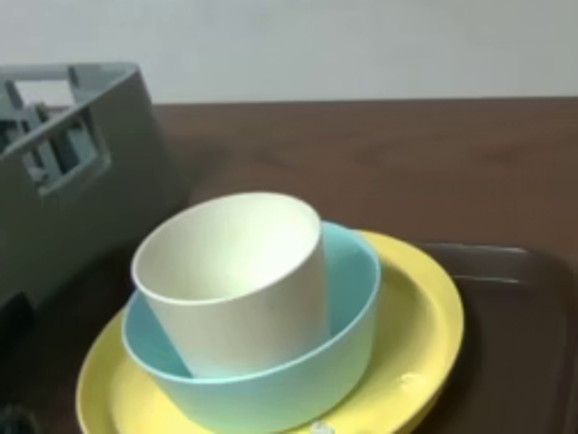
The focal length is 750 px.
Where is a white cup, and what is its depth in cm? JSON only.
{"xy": [232, 262], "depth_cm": 32.3}
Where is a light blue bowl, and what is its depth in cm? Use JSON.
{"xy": [262, 403], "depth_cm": 30.5}
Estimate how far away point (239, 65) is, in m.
0.670
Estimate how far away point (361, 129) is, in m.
0.599
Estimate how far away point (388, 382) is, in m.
0.340
